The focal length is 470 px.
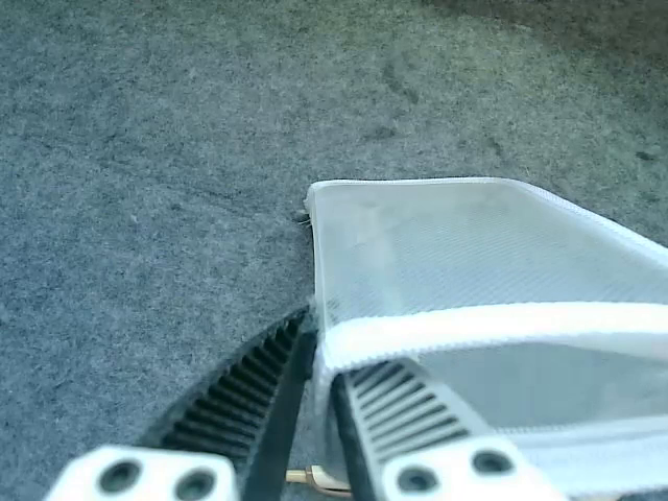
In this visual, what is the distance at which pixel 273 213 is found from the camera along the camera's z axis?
0.914 ft

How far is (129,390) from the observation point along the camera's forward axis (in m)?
0.249

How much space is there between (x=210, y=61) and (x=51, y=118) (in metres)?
0.102

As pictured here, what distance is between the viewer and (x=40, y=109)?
11.28 inches

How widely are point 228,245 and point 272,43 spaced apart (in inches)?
5.48

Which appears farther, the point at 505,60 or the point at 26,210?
the point at 505,60

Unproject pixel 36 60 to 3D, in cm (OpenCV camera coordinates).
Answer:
(-18.8, -12.0, 29.5)

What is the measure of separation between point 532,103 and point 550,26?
0.210 feet

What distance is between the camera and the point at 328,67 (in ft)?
1.006

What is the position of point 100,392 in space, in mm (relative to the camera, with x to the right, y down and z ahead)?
(-123, 74, 248)

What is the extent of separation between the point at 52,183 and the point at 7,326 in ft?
0.274

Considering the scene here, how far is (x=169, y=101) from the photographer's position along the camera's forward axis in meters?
0.293

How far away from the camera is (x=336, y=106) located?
29.9 centimetres

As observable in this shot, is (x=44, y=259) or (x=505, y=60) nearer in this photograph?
(x=44, y=259)

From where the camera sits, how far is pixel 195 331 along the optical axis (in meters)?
0.258

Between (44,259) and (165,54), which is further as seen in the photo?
(165,54)

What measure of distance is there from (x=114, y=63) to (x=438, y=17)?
215mm

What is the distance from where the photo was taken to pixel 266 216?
27.8 centimetres

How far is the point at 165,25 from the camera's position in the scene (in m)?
0.307

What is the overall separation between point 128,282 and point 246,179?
0.291 ft

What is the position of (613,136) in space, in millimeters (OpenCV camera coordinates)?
(179, -74, 306)
